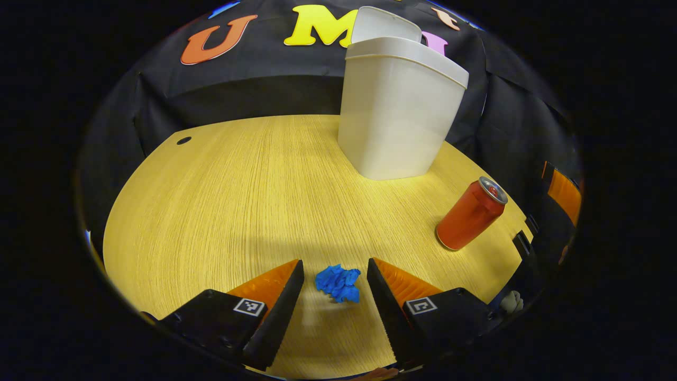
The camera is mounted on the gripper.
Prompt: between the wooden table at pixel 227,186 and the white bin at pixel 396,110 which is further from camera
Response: the wooden table

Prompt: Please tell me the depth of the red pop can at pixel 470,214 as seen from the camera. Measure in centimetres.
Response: 14.3 centimetres

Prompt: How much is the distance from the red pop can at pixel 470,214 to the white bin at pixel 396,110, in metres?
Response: 0.167 metres

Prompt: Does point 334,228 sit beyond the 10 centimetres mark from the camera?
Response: yep

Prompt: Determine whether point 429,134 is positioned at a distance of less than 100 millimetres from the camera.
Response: nope

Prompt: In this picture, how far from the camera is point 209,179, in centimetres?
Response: 23.2 centimetres

